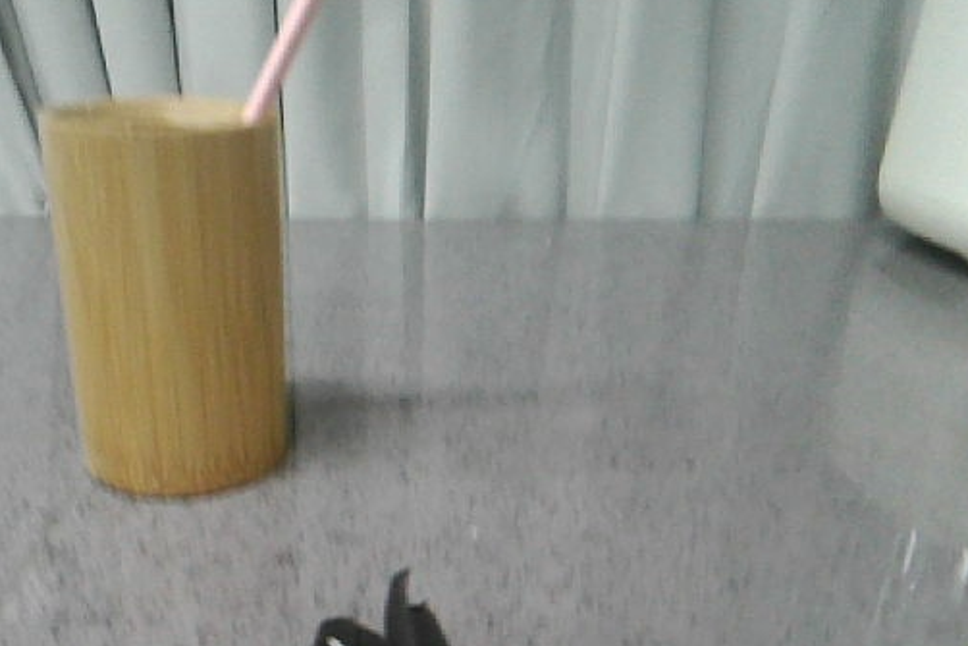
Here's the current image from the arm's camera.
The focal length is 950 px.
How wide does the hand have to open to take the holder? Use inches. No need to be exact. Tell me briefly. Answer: Probably around 3 inches.
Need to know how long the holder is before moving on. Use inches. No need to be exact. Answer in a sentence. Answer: It comes to about 6 inches.
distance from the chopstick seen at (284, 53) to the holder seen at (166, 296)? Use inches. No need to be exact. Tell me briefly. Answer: Approximately 4 inches.
